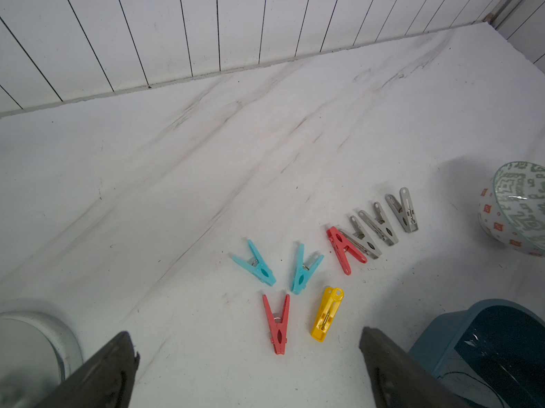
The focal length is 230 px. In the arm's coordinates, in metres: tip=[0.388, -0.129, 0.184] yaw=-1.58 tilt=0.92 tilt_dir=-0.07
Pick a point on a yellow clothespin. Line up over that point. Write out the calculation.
Yellow clothespin: at (334, 295)
Where the gripper would land: (228, 331)
Gap right in the picture ≈ 0.110 m
Gap up in the picture ≈ 0.032 m
Picture right, in the arm's axes = (cos(yaw), sin(yaw)) = (cos(-1.58), sin(-1.58)) = (-0.009, -1.000)
Picture up, in the arm's axes = (-sin(yaw), cos(yaw)) = (1.000, -0.009)
Move = gap right × picture right + gap up × picture up = 0.110 × (-0.009, -1.000) + 0.032 × (1.000, -0.009) = (0.031, -0.110) m
Goal = tip + move = (0.388, -0.129) + (0.031, -0.110) = (0.419, -0.239) m
Distance to move = √(0.031² + (-0.110)²) = 0.114 m
Lined up already (within 0.02 m)? 0.114 ≥ 0.02, so no
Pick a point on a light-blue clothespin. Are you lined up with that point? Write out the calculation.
Light-blue clothespin: at (260, 270)
Where the gripper would land: (228, 331)
Gap right in the picture ≈ 0.034 m
Gap up in the picture ≈ 0.057 m
Picture right, in the arm's axes = (cos(yaw), sin(yaw)) = (cos(-1.58), sin(-1.58)) = (-0.009, -1.000)
Picture up, in the arm's axes = (-sin(yaw), cos(yaw)) = (1.000, -0.009)
Move = gap right × picture right + gap up × picture up = 0.034 × (-0.009, -1.000) + 0.057 × (1.000, -0.009) = (0.057, -0.035) m
Goal = tip + move = (0.388, -0.129) + (0.057, -0.035) = (0.445, -0.164) m
Distance to move = √(0.057² + (-0.035)²) = 0.067 m
Lined up (within 0.02 m)? 0.067 ≥ 0.02, so no
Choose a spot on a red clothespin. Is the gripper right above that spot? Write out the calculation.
Red clothespin: at (341, 245)
Where the gripper would land: (228, 331)
Gap right in the picture ≈ 0.133 m
Gap up in the picture ≈ 0.088 m
Picture right, in the arm's axes = (cos(yaw), sin(yaw)) = (cos(-1.58), sin(-1.58)) = (-0.009, -1.000)
Picture up, in the arm's axes = (-sin(yaw), cos(yaw)) = (1.000, -0.009)
Move = gap right × picture right + gap up × picture up = 0.133 × (-0.009, -1.000) + 0.088 × (1.000, -0.009) = (0.087, -0.134) m
Goal = tip + move = (0.388, -0.129) + (0.087, -0.134) = (0.475, -0.263) m
Distance to move = √(0.087² + (-0.134)²) = 0.160 m
Lined up (within 0.02 m)? 0.160 ≥ 0.02, so no
